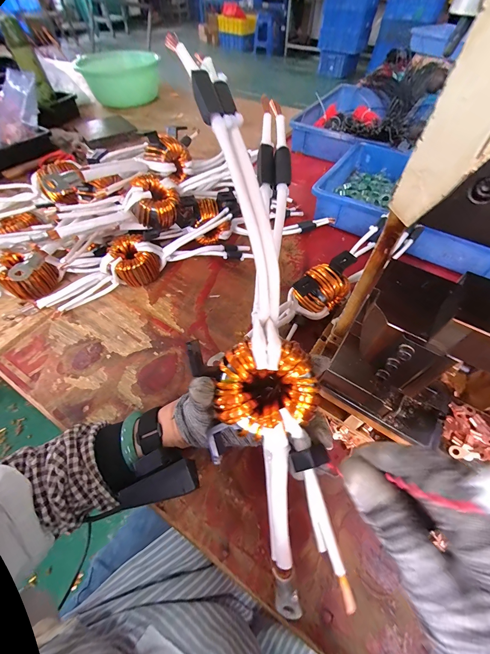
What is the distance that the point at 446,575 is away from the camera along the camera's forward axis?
0.112 m

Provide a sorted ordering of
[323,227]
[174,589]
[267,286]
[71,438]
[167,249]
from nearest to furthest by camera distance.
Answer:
[267,286] → [71,438] → [174,589] → [167,249] → [323,227]

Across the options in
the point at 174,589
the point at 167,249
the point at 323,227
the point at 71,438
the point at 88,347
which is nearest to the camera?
the point at 71,438

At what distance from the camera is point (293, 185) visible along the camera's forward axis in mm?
673

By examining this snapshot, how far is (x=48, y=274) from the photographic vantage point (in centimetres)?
47.9

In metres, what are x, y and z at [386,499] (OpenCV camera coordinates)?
(0.073, 0.089, 0.137)

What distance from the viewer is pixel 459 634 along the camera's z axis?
0.104 m

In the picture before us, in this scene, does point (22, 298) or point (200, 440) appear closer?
point (200, 440)

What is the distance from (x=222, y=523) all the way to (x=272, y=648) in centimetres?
24.1

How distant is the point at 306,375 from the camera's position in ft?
0.622

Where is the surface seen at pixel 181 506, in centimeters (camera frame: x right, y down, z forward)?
(-7.1, 20.1, 29.7)

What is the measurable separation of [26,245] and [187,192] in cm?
26.2

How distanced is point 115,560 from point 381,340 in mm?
452

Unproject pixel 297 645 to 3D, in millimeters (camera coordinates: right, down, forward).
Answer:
(72, 432, 360)

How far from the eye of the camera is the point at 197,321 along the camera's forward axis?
44.2 centimetres

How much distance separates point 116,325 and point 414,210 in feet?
1.430

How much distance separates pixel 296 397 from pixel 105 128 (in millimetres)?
1045

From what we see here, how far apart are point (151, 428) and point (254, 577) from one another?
0.178m

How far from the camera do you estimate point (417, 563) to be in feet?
0.394

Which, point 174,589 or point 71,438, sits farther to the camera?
point 174,589

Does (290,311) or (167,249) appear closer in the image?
(290,311)

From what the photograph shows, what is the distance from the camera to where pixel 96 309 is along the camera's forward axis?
0.466 meters

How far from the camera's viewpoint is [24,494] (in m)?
0.251
